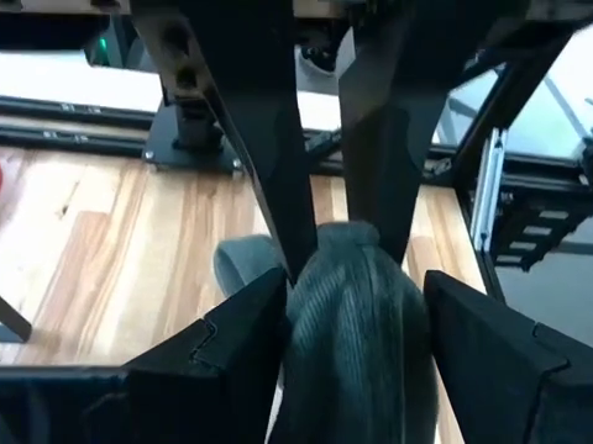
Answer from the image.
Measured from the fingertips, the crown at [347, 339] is 2.6 centimeters away.
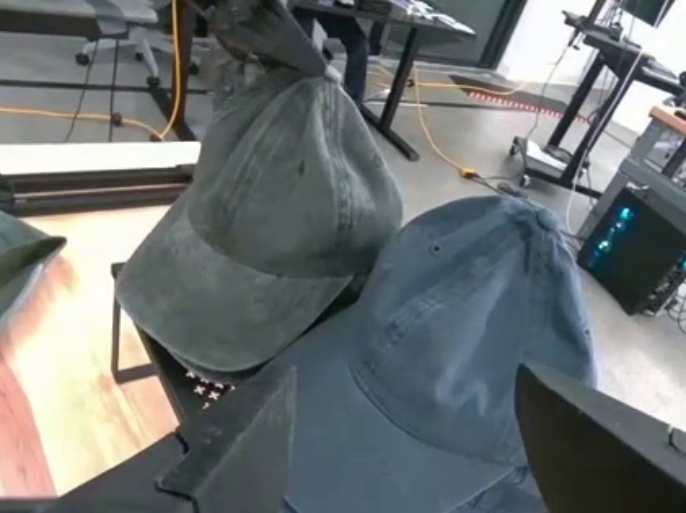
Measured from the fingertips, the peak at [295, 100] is 30.1 centimeters away.
